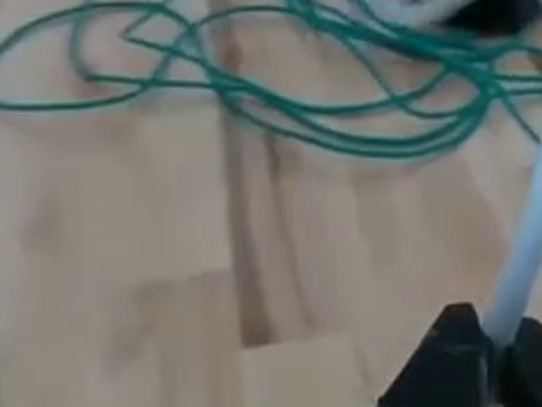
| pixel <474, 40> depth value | 31.3 cm |
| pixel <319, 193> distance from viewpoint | 26.3 cm |
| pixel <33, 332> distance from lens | 23.9 cm |
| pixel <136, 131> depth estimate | 29.6 cm |
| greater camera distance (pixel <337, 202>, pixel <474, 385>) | pixel <337, 202> |
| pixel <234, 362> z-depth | 22.2 cm |
